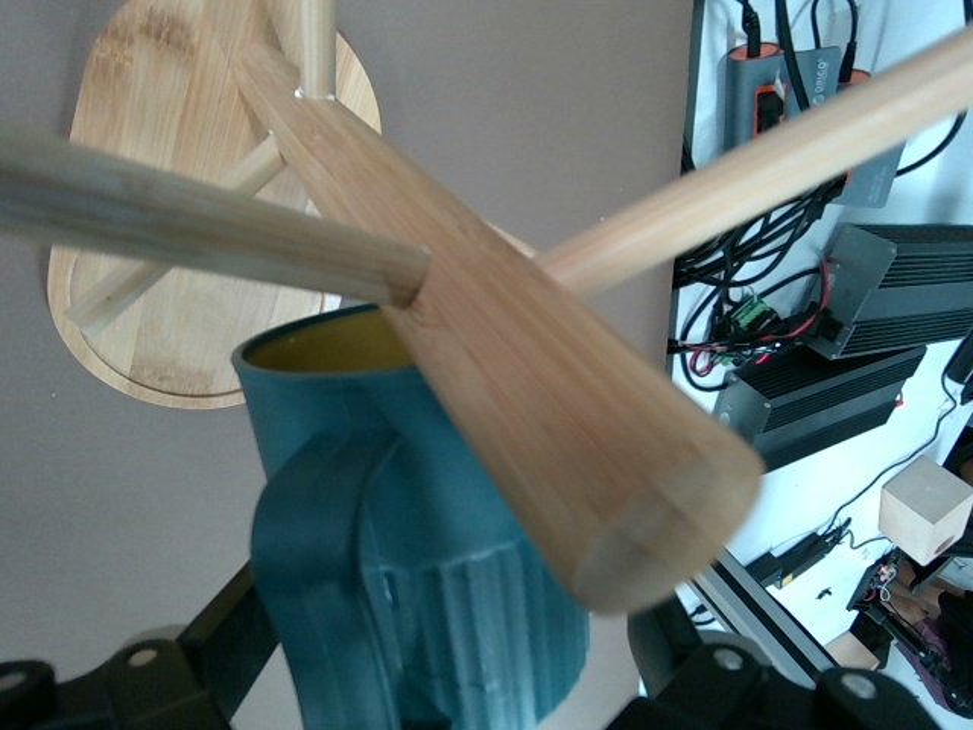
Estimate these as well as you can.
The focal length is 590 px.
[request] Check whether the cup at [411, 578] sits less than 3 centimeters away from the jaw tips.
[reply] Nope
